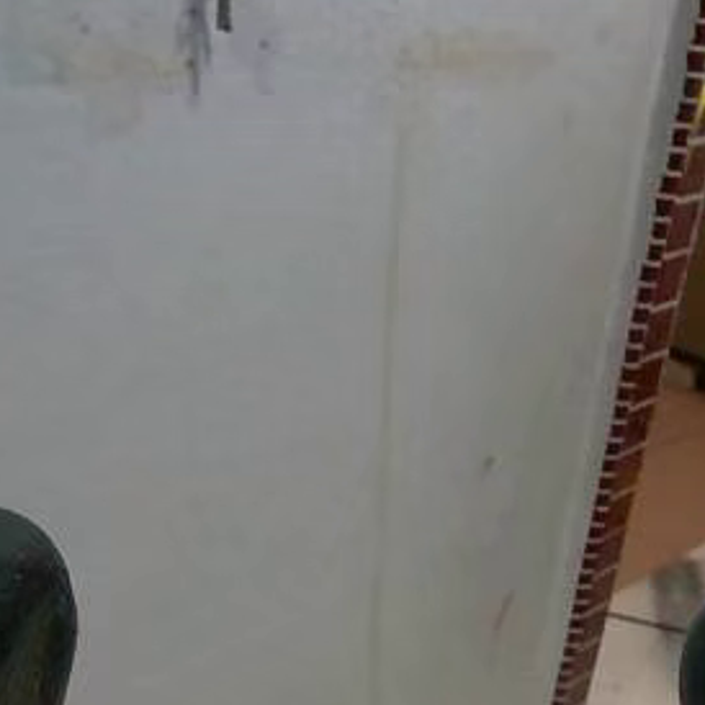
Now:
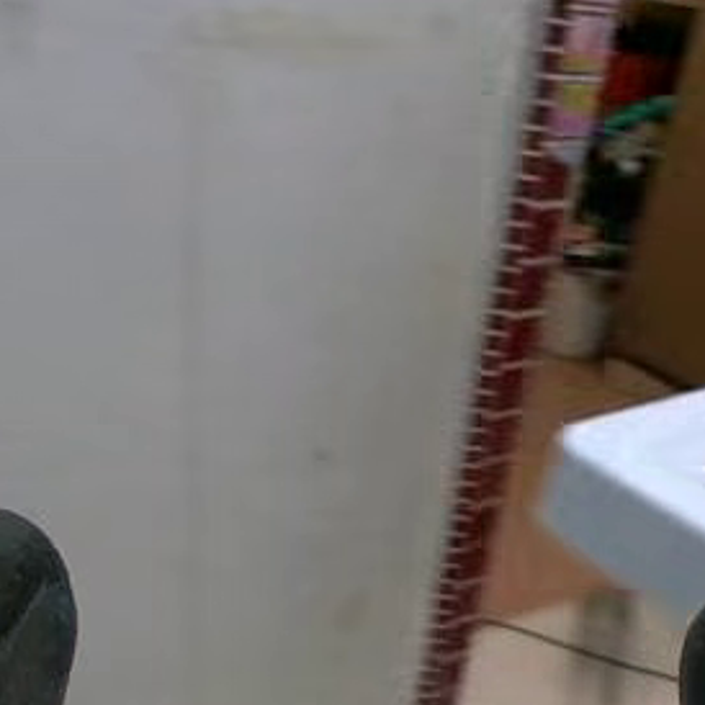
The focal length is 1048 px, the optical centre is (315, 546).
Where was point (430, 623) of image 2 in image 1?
[570, 614]
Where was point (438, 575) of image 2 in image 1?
[579, 565]
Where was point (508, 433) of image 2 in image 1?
[642, 423]
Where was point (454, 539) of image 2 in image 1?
[593, 529]
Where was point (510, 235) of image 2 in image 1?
[654, 230]
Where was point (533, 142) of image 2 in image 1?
[679, 139]
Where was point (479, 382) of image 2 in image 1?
[622, 375]
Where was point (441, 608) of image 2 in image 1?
[578, 598]
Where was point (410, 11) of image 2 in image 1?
[575, 22]
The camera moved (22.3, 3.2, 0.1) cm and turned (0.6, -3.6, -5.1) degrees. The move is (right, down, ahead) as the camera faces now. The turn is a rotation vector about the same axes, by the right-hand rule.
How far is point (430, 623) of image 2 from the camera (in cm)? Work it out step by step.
In image 1: (570, 614)
Lens distortion: small
With the camera's turn undone = (570, 614) rotated by (-0.6, 3.6, 5.1) degrees = (633, 652)
Disparity in x = 633 − 430 = 203 px
Pixels from centre = 633 − 315 = 318 px
Depth = (focal length × move right − pixels from centre × move ahead) / disparity = (1048 × 22.3 − 318 × 0.1) / 203 = (23370.4 − 31.8) / 203 = 23338.6 / 203 = 115.0 cm
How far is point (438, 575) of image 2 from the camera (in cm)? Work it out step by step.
In image 1: (579, 565)
Lens distortion: small
With the camera's turn undone = (579, 565) rotated by (-0.6, 3.6, 5.1) degrees = (647, 603)
Disparity in x = 647 − 438 = 209 px
Pixels from centre = 647 − 315 = 332 px
Depth = (focal length × move right − pixels from centre × move ahead) / disparity = (1048 × 22.3 − 332 × 0.1) / 209 = (23370.4 − 33.2) / 209 = 23337.2 / 209 = 111.7 cm
